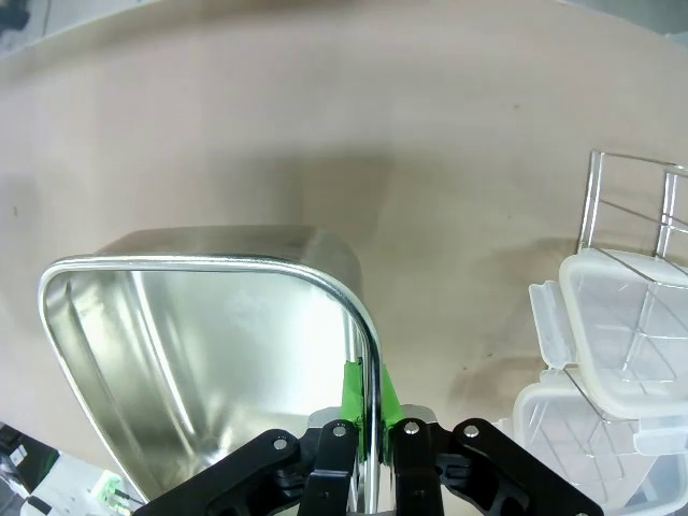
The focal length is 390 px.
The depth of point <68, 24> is 267 mm.
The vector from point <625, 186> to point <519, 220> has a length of 103 mm.
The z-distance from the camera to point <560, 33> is 230 mm.
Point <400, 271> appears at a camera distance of 308 mm.
